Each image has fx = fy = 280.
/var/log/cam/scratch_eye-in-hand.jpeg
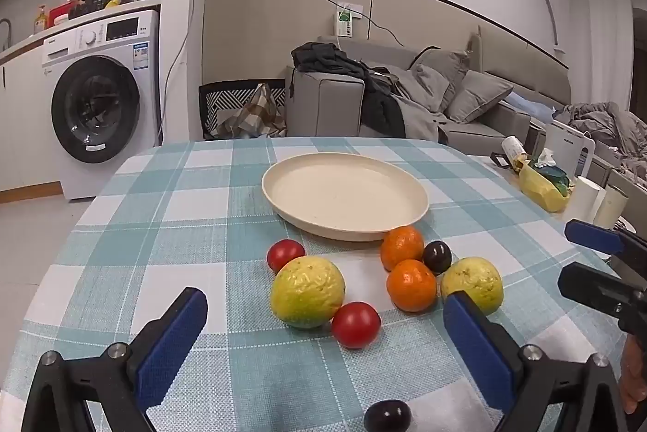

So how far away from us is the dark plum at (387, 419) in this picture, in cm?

11.3

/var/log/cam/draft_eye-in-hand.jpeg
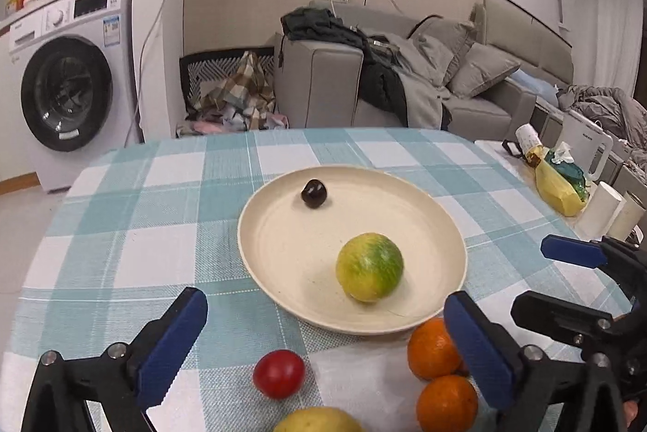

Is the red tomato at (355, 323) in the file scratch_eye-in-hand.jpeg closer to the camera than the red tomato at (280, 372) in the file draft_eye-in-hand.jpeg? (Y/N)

N.

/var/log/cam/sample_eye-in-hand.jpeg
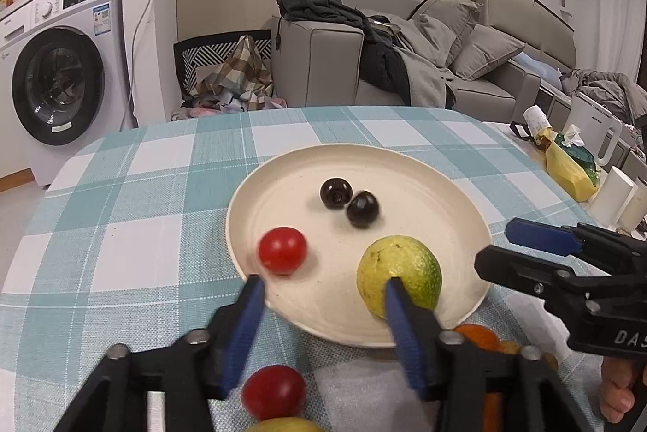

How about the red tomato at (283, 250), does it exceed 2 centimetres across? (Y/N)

Y.

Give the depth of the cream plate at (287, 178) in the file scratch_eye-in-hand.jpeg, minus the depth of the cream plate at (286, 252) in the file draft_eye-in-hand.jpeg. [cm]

13.0

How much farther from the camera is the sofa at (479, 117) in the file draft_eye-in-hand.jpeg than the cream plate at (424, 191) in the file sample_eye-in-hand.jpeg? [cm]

90.3

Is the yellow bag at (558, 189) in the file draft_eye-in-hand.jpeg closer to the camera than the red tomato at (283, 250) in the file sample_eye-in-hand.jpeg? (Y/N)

N.

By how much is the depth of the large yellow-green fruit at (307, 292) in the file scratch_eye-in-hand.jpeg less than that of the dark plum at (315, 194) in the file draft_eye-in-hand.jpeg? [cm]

10.6

